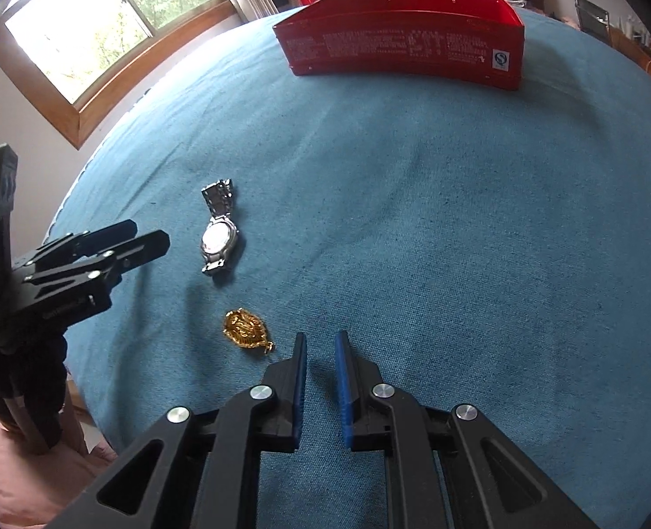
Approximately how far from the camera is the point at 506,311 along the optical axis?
10.7 centimetres

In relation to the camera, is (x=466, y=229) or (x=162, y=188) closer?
(x=466, y=229)

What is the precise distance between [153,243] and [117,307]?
0.095m

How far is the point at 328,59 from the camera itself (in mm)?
221

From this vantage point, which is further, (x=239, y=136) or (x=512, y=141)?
(x=239, y=136)

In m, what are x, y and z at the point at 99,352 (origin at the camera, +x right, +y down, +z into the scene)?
(-0.205, 0.078, 0.173)

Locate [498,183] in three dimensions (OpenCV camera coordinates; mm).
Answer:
(103, -49, 133)

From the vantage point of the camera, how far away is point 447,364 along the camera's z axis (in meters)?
0.107

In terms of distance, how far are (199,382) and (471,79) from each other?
31.4 cm

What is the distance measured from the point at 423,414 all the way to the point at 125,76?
1713 millimetres

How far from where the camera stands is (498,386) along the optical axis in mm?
95

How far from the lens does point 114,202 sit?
27.2 cm

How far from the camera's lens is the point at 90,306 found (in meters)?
0.096

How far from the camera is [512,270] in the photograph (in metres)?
0.113

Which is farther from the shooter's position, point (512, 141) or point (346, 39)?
point (346, 39)

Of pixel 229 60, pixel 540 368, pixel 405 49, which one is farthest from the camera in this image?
pixel 229 60

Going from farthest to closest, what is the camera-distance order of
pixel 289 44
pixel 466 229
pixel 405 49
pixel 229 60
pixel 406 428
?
1. pixel 229 60
2. pixel 289 44
3. pixel 405 49
4. pixel 466 229
5. pixel 406 428

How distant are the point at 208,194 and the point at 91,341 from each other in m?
0.189

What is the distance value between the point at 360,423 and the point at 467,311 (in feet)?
0.248

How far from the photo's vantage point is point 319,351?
0.126m

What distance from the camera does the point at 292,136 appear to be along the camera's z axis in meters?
0.199

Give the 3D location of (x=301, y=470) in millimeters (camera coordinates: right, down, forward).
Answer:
(-11, 98, 103)

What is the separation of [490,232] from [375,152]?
89mm
